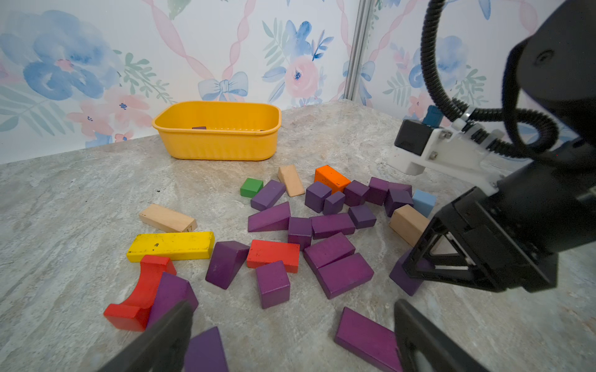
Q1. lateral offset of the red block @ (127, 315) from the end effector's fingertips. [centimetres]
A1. 14.1 cm left

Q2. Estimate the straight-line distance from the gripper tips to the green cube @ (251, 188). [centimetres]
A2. about 25.7 cm

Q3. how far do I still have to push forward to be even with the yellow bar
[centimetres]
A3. about 13.0 cm

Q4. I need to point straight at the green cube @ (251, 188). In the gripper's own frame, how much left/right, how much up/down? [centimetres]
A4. 6.8 cm left, 6.3 cm down

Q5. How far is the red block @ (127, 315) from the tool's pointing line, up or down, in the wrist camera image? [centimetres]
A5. 8.1 cm down

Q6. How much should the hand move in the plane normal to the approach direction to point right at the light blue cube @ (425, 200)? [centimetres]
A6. 19.7 cm right, 6.8 cm down

